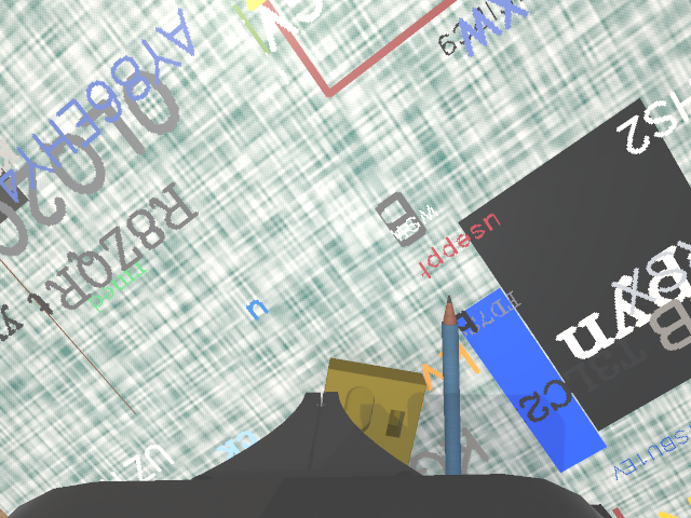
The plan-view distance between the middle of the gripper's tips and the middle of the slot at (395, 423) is 5 centimeters.
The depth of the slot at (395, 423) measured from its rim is 1 centimeter.
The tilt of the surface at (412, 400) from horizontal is 0 degrees.
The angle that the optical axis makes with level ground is 79 degrees.
